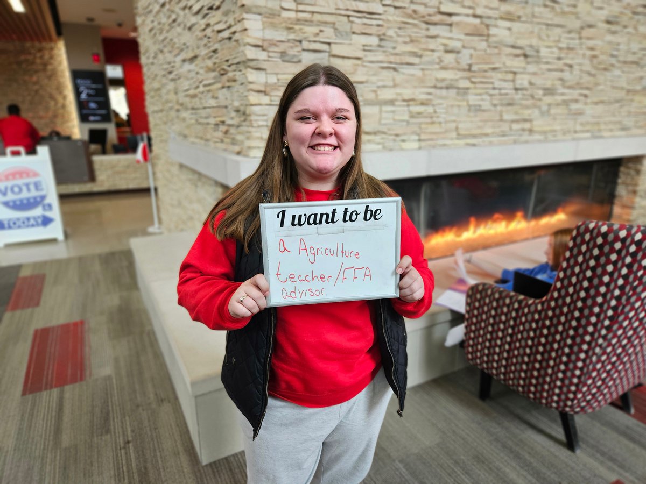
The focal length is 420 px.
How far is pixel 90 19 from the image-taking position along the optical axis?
858 cm

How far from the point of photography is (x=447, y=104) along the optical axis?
266cm

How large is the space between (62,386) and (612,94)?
4429 mm

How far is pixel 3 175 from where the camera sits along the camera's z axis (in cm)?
438

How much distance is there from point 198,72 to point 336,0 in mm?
1094

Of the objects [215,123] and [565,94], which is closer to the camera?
[215,123]

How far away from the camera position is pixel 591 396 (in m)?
1.64

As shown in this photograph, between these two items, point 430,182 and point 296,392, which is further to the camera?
point 430,182

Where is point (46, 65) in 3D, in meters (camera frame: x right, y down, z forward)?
(-6.21, -3.96, 9.37)

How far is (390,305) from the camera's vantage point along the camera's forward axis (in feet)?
3.45

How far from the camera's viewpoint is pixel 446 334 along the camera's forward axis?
225cm

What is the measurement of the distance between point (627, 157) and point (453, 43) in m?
2.58

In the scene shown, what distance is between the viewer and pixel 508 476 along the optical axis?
5.47 feet

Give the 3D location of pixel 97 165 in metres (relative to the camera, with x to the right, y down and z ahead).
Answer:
(-4.16, -1.40, 7.68)

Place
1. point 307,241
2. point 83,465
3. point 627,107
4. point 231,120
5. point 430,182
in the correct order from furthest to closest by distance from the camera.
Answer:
point 627,107, point 430,182, point 231,120, point 83,465, point 307,241

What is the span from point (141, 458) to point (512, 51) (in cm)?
316

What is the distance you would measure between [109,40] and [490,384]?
11.9m

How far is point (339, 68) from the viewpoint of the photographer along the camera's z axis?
2207 mm

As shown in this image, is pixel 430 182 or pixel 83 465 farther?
pixel 430 182

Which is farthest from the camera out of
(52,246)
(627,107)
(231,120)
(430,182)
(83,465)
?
(52,246)

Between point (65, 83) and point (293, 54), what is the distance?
9837 millimetres

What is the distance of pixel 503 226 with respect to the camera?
11.7 feet

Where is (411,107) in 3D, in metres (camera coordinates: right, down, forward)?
(0.54, -0.82, 2.53)
